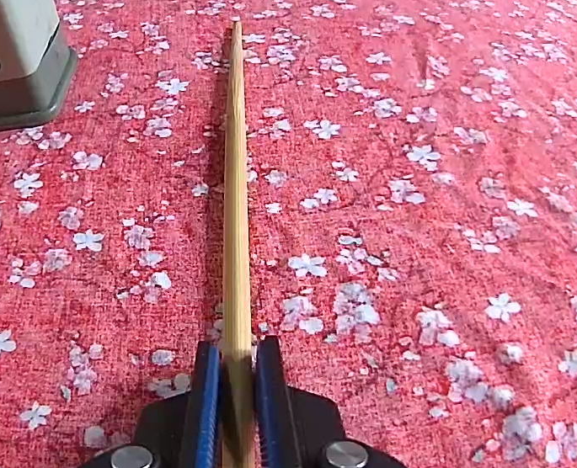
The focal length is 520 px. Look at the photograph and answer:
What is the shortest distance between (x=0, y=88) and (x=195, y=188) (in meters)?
0.098

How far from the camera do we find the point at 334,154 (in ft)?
0.605

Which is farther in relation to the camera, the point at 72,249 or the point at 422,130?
the point at 422,130

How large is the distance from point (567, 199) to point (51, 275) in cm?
18.0

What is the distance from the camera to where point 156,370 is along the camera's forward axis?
131 mm

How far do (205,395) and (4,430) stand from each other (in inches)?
2.60

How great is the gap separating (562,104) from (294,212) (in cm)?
14.1

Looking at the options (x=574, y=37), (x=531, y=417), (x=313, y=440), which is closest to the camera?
(x=313, y=440)

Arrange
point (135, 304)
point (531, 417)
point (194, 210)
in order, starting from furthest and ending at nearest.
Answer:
point (194, 210), point (135, 304), point (531, 417)

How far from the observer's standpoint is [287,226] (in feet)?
0.534

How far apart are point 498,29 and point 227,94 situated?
158 millimetres

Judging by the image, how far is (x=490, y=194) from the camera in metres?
0.173

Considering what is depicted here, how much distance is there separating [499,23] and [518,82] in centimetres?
6.1

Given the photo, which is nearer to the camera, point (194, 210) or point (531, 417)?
point (531, 417)

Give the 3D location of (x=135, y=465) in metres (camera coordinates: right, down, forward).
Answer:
(-0.024, 0.037, 0.075)

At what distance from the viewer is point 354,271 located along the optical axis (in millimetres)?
152

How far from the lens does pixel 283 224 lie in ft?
0.536

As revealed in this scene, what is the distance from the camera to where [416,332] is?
0.138 m

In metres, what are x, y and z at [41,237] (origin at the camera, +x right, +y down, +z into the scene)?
(-0.082, 0.001, 0.160)

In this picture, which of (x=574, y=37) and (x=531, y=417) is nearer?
(x=531, y=417)

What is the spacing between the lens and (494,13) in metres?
0.264

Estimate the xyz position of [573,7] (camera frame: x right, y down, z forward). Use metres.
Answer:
(0.191, -0.147, 0.282)

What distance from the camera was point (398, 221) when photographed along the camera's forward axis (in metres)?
0.164
